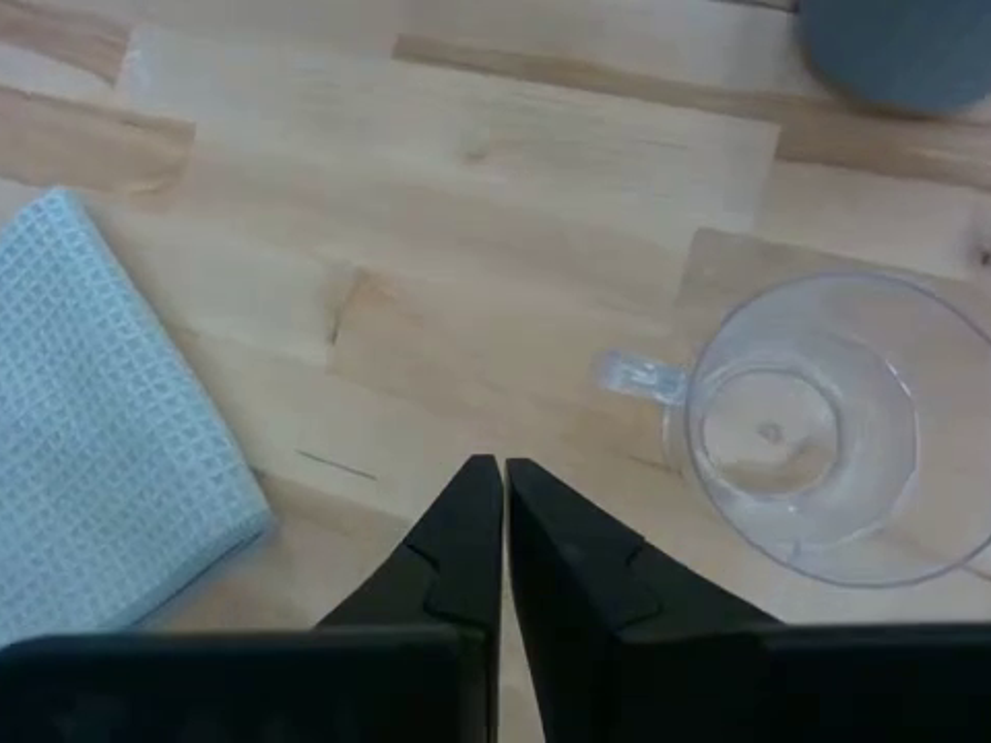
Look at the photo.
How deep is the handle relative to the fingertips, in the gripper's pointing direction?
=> 13.0 centimeters
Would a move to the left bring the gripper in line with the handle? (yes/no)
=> No
